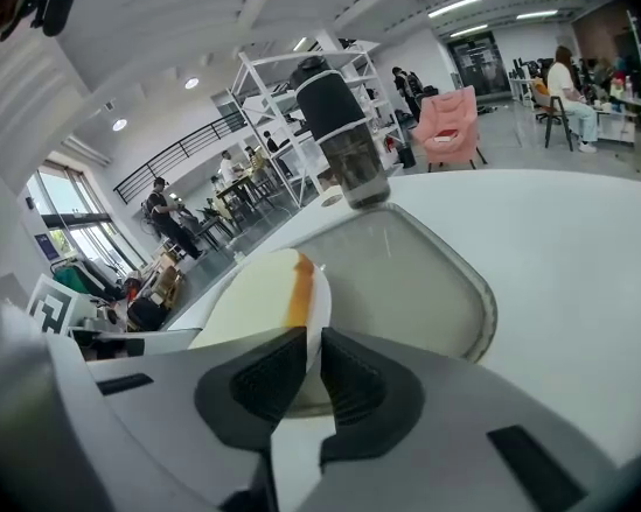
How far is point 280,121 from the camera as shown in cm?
128.7

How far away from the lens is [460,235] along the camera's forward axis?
6.34 inches

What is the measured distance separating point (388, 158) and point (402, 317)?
9.842ft

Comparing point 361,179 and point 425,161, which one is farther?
point 425,161

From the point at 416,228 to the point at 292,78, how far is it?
0.925ft

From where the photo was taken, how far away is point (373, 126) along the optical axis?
7.293ft

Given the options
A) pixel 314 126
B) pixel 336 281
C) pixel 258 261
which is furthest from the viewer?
pixel 314 126

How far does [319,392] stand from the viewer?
0.116 metres

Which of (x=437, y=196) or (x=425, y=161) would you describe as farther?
(x=425, y=161)

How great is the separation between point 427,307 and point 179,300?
269.4 centimetres

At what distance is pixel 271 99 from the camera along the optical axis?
1160 millimetres

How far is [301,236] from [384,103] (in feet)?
9.279

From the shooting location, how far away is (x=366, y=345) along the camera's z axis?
8.4 cm

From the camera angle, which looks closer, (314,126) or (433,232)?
(433,232)

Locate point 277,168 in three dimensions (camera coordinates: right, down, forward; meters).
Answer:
(-0.511, -1.031, 1.896)

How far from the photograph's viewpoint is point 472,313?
0.102 metres

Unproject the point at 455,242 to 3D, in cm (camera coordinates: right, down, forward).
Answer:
(14.1, -1.2, 15.8)

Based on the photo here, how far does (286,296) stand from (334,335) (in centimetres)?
4.4

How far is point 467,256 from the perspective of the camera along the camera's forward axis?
140 millimetres

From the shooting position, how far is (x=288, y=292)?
0.412 ft

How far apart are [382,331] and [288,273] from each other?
0.286 ft

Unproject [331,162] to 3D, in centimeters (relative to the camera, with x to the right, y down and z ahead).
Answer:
(1.8, -15.5, 26.9)

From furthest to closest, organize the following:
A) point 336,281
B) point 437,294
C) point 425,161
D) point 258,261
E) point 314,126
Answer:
point 425,161 > point 314,126 > point 336,281 > point 258,261 > point 437,294
